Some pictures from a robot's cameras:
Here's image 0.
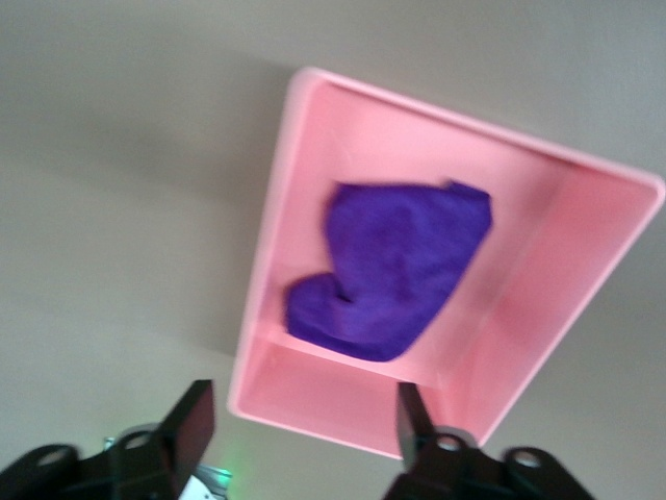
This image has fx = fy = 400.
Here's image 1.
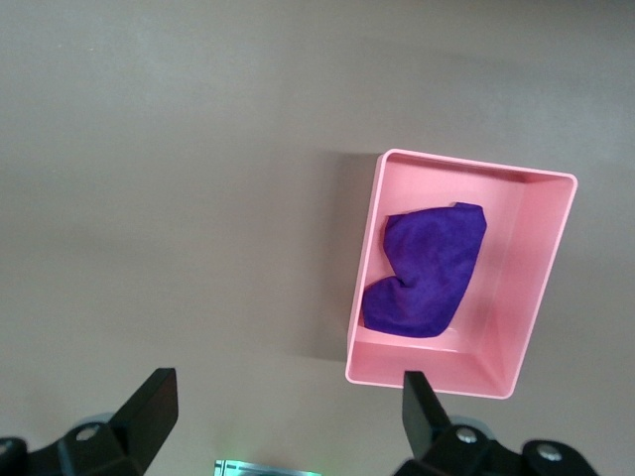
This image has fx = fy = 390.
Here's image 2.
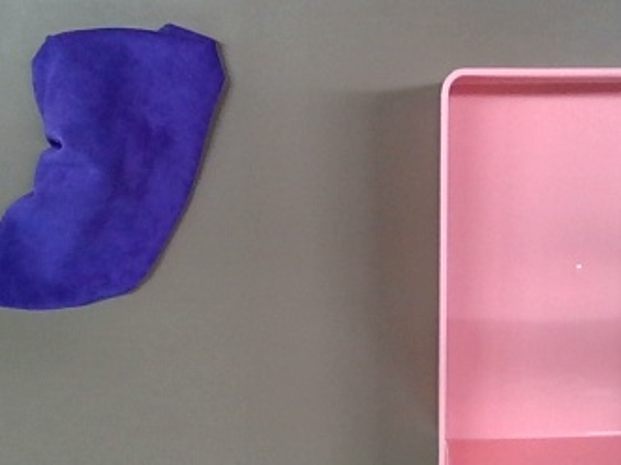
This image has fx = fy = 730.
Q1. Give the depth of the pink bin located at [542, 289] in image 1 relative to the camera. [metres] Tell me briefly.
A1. The depth is 0.497m.

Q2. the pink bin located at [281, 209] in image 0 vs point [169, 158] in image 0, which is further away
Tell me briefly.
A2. Point [169, 158] in image 0 is further.

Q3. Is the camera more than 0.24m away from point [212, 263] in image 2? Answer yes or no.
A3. Yes

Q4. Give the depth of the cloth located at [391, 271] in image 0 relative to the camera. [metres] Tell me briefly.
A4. I'd estimate 0.374m.

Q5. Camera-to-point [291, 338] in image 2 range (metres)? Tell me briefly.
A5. 0.605m from the camera.

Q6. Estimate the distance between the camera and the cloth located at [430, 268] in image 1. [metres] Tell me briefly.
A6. Looks like 0.554m.

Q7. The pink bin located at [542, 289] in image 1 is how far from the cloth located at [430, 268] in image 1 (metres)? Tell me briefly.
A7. Just about 0.145m.

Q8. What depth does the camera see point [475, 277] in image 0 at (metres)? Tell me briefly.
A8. Looks like 0.410m.

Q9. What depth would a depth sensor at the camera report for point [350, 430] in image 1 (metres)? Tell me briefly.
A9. 0.674m.

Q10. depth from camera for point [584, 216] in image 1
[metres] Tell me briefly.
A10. The depth is 0.576m.

